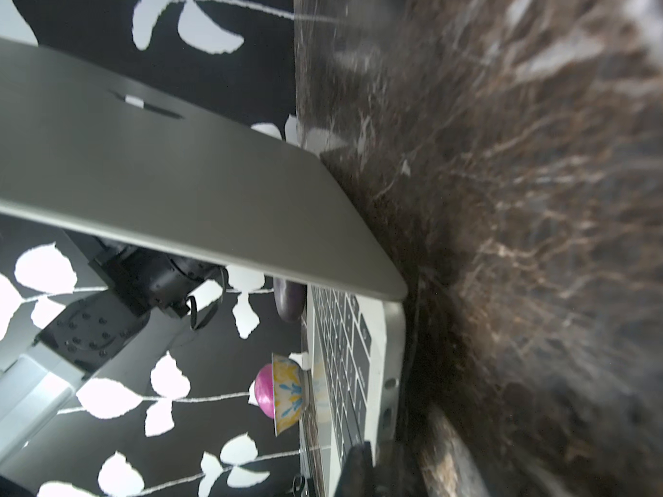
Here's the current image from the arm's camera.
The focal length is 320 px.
Report the depth value at the spot at pixel (89,220). Report lengths in inches. Leave out the unit.
3.1
what's the real distance the spot at pixel (89,220) to the spot at pixel (525,442)
Report lengths in inches. Leave out the unit.
4.1
distance from camera to the spot at pixel (525,442), in inches? Leave out the unit.
2.5
The spot at pixel (58,455) and the spot at pixel (574,478): which one is nearer to the camera?
spot at pixel (574,478)
